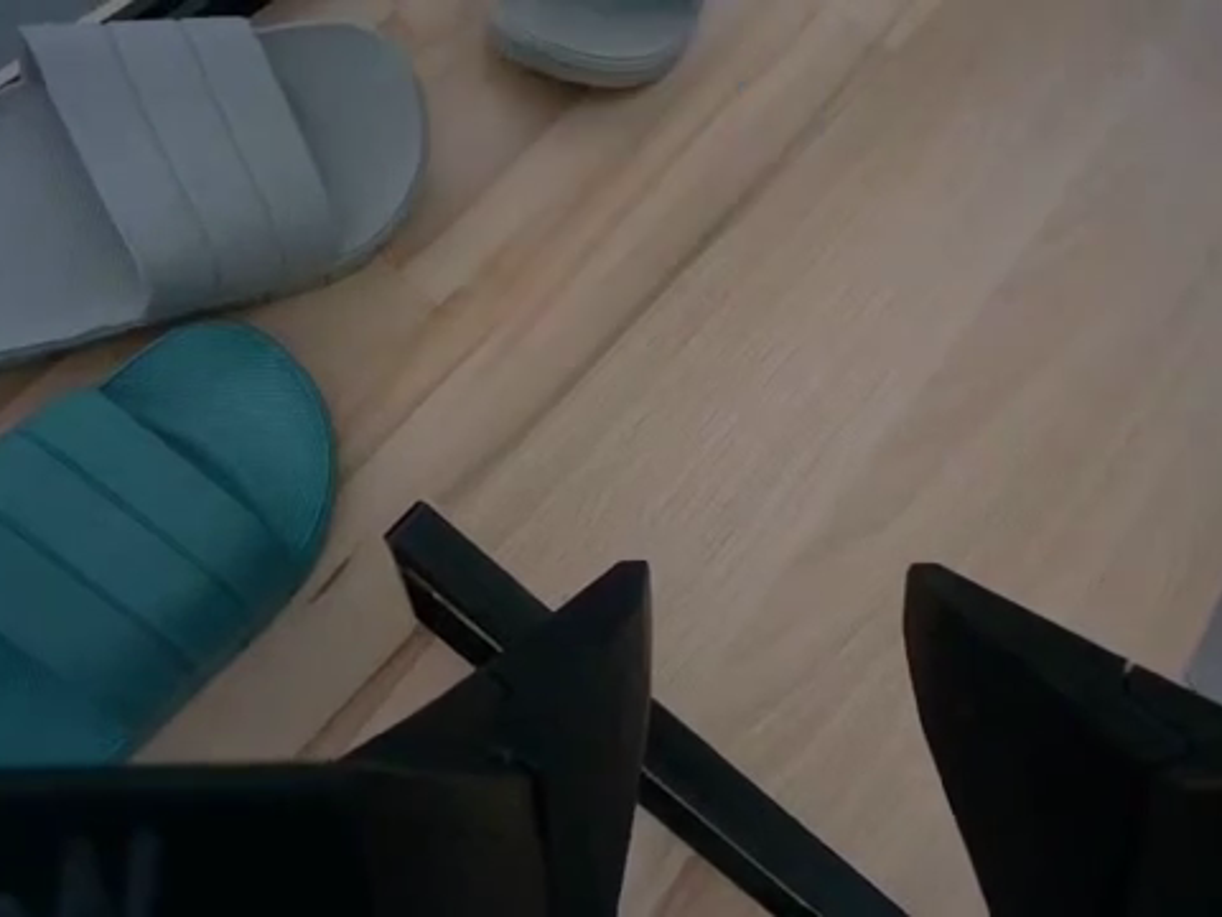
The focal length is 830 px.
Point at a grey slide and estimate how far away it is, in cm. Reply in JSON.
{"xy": [599, 42], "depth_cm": 40.0}
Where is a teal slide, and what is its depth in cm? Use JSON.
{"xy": [100, 551], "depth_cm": 26.3}
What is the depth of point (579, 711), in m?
0.070
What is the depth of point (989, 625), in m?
0.083
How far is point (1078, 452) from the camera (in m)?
0.267
